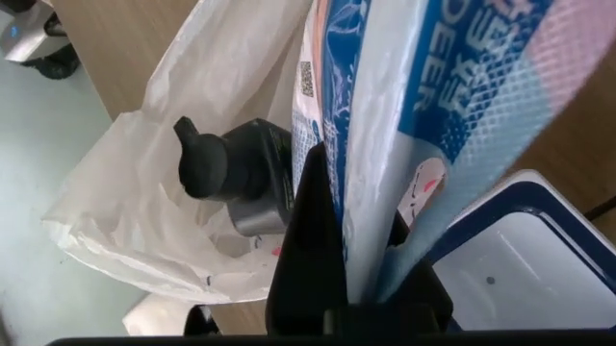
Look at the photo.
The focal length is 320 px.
Q: What is the depth value of the spot at <135, 166>, in meters? Round it. Answer in a sentence.
A: In this image, the depth of the spot at <135, 166> is roughly 0.25 meters.
Q: Is the spot at <609, 107> in excess of 0.09 meters from the lens? (Y/N)
A: Y
Q: Estimate the distance between the camera and the spot at <248, 188>. (Unit: meters) Round it. Answer in a sentence.
A: The picture puts the spot at <248, 188> at a depth of 0.15 meters.
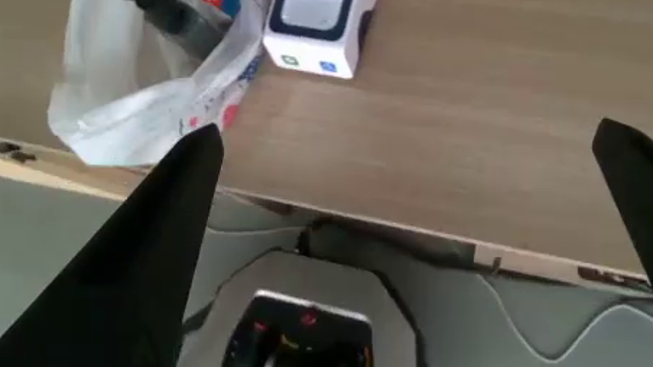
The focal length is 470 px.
Q: What is the depth value of the spot at <19, 36>, in meters? Round it. Answer in a sentence.
A: In this image, the depth of the spot at <19, 36> is roughly 0.64 meters.
Q: Is the spot at <367, 85> in excess of 0.4 meters from the lens? (Y/N)
A: Y
Q: Estimate the distance between the camera and the spot at <325, 90>. (Unit: meters) Round it. Answer in a sentence.
A: The picture puts the spot at <325, 90> at a depth of 0.52 meters.
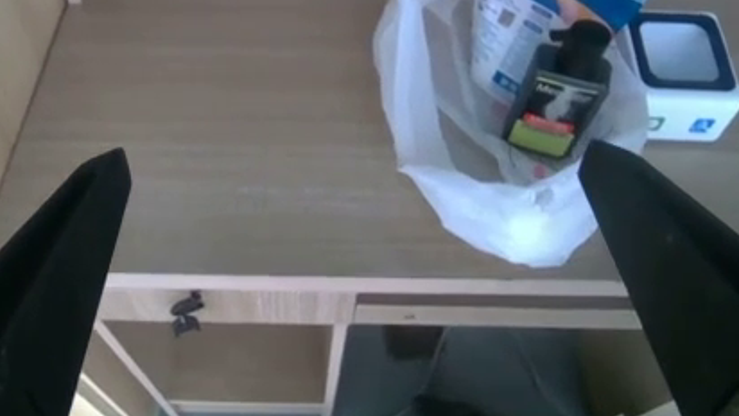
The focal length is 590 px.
Q: What is the depth value of the spot at <390, 241>, in meters? Round it. Answer in a sentence.
A: In this image, the depth of the spot at <390, 241> is roughly 0.49 meters.
Q: Is the spot at <470, 185> in excess of 0.81 meters from the lens? (Y/N)
A: N
Q: Estimate the distance between the camera and the spot at <321, 65>. (Unit: meters) Round it. Answer in a sentence.
A: The picture puts the spot at <321, 65> at a depth of 0.59 meters.
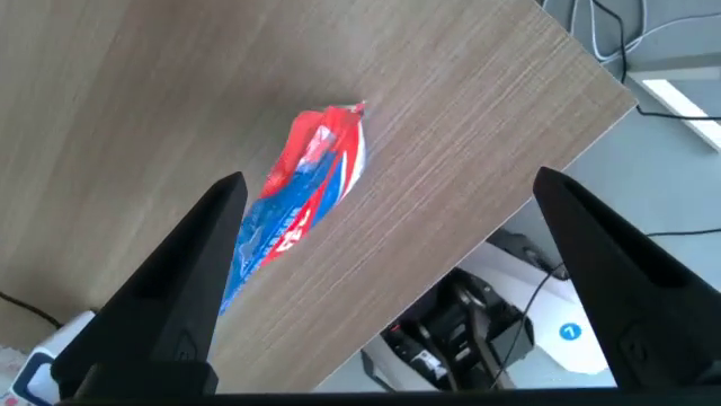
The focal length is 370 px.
Q: What is the depth value of the spot at <542, 123>, in meters? Round it. Answer in a sentence.
A: In this image, the depth of the spot at <542, 123> is roughly 0.29 meters.
Q: Is the spot at <29, 112> in excess of 0.66 meters from the lens? (Y/N)
A: N
Q: Estimate the distance between the camera and the spot at <154, 203>. (Unit: meters) Round it. Answer in a sentence.
A: The picture puts the spot at <154, 203> at a depth of 0.36 meters.
